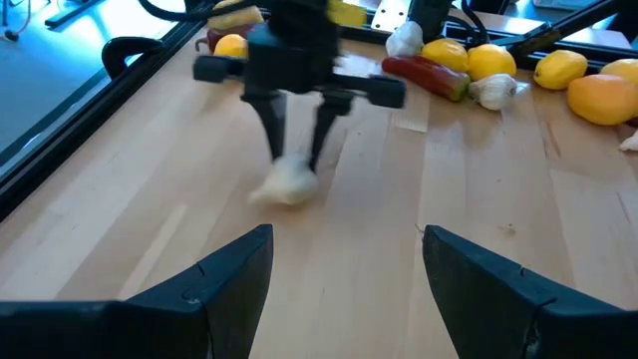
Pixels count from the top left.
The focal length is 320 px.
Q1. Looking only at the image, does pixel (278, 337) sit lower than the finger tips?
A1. Yes.

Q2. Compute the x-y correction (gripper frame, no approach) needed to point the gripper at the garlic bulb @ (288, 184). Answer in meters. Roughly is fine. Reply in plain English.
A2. Aligning the claw with the garlic bulb @ (288, 184) in the gripper's frame takes 0.04 meters to the left and 0.05 meters down.

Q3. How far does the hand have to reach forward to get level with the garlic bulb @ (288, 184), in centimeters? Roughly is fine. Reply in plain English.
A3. For the fingertips to be even with the garlic bulb @ (288, 184), the arm must advance 19 centimeters.

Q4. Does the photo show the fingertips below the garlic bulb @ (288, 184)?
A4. Yes.

